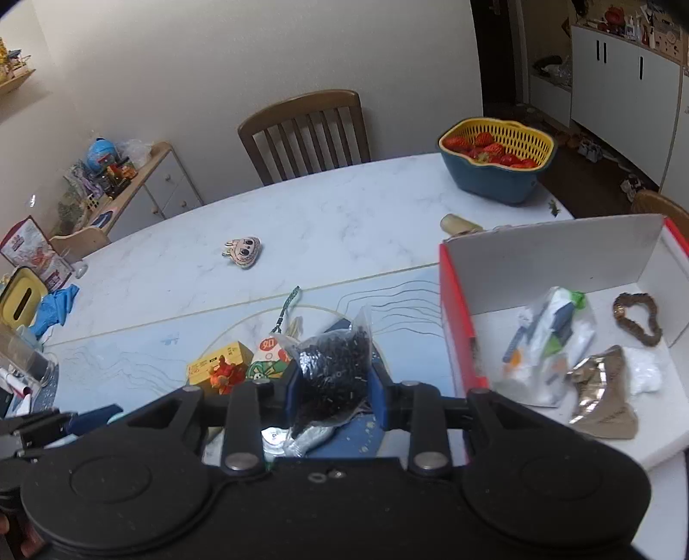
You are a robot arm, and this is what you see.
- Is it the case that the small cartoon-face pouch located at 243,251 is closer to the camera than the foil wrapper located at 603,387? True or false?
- false
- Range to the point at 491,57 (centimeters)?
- ~203.4 cm
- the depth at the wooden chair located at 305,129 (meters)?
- ~1.112 m
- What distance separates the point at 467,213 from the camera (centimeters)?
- ~43.0 cm
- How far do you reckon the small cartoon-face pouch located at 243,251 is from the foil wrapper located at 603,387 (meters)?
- ~0.473 m
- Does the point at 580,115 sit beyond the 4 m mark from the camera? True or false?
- false
